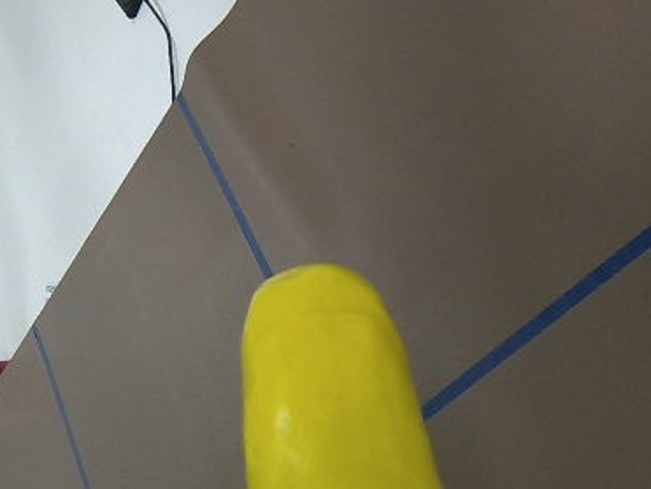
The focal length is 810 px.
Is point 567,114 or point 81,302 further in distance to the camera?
point 81,302

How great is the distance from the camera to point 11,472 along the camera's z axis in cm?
105.6

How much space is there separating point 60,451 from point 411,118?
633mm

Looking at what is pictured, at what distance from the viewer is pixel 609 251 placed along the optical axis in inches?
18.84

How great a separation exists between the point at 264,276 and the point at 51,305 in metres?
0.398

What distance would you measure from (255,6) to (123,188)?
0.262m

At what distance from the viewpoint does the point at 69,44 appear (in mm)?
1175

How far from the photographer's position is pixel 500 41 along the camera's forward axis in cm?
53.4

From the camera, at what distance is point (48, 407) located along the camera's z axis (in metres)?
0.984

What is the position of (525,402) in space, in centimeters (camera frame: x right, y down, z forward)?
(12.8, 10.1, 51.6)

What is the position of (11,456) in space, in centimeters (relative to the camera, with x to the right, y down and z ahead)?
(-41.6, 28.1, 105.6)

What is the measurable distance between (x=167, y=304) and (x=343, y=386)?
26.39 inches

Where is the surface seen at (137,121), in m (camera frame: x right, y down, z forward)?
(-0.241, -0.158, 1.044)

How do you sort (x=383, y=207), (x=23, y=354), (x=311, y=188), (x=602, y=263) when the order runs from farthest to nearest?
1. (x=23, y=354)
2. (x=311, y=188)
3. (x=383, y=207)
4. (x=602, y=263)

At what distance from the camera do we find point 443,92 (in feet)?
1.860

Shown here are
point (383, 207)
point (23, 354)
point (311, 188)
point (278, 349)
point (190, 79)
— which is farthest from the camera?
point (23, 354)

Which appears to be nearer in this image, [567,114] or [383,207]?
[567,114]

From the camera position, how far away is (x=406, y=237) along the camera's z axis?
1.927 feet

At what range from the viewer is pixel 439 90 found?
0.568 meters

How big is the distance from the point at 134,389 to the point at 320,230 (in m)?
0.322

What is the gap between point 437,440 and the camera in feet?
1.849

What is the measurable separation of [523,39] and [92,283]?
57.6cm
